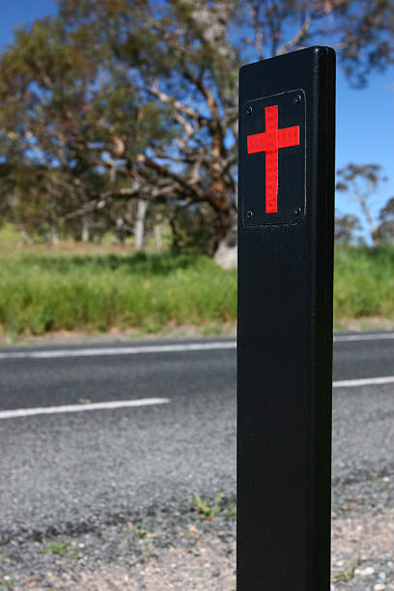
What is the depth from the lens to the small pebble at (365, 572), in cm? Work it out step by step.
Edges: (354, 574), (374, 570)
Real size across the line of sight: about 9.1 cm
Size in the image = sqrt((374 - 354)^2 + (574 - 570)^2) = 20 px
Focal length: about 570 px
Distance from the camera = focal length * real size / size in the image = 570 * 9.1 / 20 = 259.4 cm
